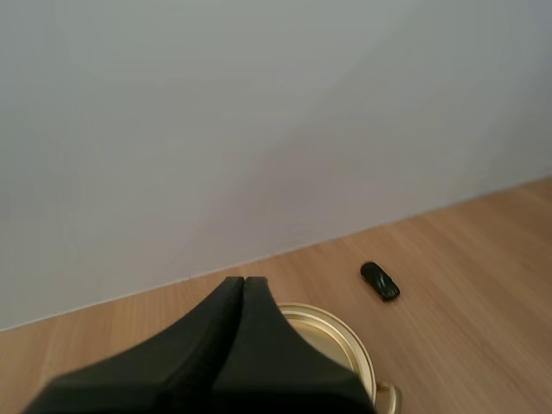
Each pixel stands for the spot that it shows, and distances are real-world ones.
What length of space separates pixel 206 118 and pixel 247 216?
0.161m

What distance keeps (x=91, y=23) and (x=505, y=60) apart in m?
0.544

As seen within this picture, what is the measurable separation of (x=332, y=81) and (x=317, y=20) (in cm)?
7.4

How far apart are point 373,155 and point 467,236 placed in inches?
8.69

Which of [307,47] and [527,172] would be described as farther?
[527,172]

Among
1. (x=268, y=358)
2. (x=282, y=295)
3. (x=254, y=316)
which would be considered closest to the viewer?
(x=268, y=358)

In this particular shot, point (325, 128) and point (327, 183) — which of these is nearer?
point (325, 128)

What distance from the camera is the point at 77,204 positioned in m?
0.408

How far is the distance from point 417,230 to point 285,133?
303 millimetres

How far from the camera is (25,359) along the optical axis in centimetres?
43.9

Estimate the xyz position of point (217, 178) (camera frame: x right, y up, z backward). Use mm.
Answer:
(-86, 37, -450)

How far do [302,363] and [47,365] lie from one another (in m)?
0.512

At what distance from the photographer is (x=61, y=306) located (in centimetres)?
48.6

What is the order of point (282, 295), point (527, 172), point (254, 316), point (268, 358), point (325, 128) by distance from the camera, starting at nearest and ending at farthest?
point (268, 358), point (254, 316), point (325, 128), point (282, 295), point (527, 172)

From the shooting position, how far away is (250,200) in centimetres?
48.7

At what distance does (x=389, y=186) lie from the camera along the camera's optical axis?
55.7 cm

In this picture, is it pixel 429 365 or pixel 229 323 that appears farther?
pixel 429 365

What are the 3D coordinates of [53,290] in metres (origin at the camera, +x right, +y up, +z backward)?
(-0.321, -0.118, -0.467)

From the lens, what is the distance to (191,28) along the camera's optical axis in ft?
1.125

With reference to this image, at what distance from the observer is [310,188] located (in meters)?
0.508

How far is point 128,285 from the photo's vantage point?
0.503 metres

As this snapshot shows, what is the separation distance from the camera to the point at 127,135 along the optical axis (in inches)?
15.02

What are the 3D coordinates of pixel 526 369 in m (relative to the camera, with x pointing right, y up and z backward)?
(0.278, -0.186, -0.378)
